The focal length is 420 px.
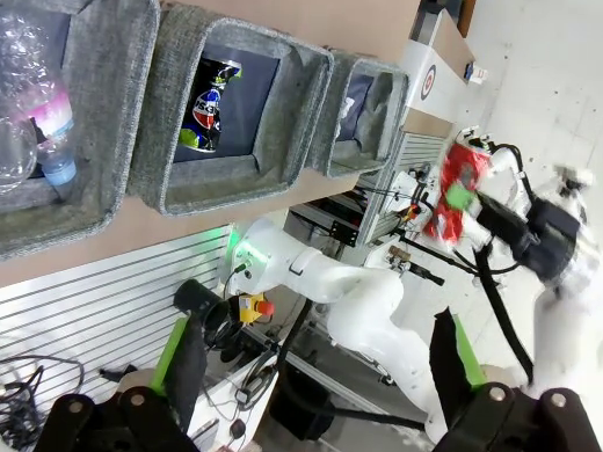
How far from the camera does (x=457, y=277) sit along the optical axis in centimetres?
332.5

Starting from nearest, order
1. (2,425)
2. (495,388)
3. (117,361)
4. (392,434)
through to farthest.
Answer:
(495,388), (2,425), (117,361), (392,434)

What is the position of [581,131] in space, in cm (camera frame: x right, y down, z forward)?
(226.8, -74.7, 281.8)

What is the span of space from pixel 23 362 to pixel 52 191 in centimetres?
40.9

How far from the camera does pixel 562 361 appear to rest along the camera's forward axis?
0.485 metres

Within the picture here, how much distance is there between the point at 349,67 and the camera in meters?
0.655

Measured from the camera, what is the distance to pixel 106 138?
0.355 metres

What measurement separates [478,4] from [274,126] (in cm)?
339.3

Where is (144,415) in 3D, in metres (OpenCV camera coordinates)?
(-0.038, 0.046, 0.090)

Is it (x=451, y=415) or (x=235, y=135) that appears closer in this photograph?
(x=451, y=415)

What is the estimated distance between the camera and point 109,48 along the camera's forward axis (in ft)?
1.085

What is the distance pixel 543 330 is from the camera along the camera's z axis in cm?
52.0

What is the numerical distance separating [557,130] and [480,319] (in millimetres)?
1697

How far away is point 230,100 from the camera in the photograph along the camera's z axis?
0.546 metres

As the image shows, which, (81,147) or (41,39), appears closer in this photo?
(41,39)

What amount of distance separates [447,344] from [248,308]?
1.007m

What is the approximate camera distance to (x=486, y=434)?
8.2 cm

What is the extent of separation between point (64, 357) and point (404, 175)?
1.708 m

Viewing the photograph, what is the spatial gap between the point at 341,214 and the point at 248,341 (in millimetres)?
1126

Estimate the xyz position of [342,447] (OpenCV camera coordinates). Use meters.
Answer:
(0.339, 1.803, 3.087)

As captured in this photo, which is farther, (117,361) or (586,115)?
(586,115)

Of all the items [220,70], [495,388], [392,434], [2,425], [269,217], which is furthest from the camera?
[392,434]

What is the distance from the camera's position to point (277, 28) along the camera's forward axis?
0.563 meters
